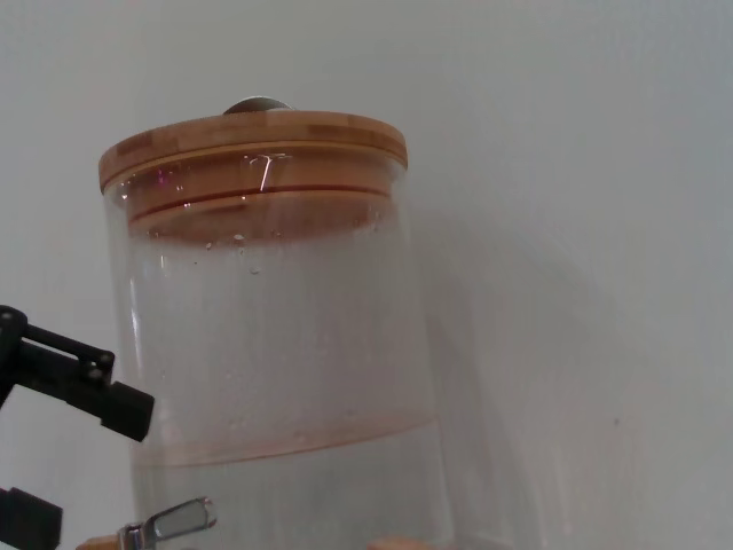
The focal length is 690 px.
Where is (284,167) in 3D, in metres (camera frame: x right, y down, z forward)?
(-0.037, -0.046, 0.285)

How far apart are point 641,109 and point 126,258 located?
0.279 metres

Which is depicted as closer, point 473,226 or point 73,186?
point 473,226

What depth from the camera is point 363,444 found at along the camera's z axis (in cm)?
30.1

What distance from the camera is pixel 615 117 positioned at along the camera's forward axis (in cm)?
38.6

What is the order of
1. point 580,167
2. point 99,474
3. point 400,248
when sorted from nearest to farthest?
point 400,248, point 580,167, point 99,474

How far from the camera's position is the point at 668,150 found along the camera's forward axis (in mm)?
376

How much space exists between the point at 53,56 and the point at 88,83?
0.046 m

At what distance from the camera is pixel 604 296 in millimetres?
385

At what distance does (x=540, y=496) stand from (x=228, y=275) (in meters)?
0.225

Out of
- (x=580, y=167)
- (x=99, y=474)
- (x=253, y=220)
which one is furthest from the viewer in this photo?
(x=99, y=474)

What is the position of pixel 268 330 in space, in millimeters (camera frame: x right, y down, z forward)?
(-45, 22, 295)

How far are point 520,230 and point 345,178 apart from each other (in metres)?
0.143

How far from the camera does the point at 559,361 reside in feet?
1.292

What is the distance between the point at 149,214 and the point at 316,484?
13.5cm

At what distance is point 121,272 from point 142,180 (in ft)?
0.175

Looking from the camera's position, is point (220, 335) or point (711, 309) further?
point (711, 309)

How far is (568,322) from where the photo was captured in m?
0.392

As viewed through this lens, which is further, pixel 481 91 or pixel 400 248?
pixel 481 91

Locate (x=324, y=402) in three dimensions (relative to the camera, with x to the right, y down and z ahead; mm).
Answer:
(-21, 53, 296)

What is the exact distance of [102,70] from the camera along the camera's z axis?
53.9cm

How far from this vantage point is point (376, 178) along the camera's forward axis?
316mm

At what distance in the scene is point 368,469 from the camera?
11.81 inches
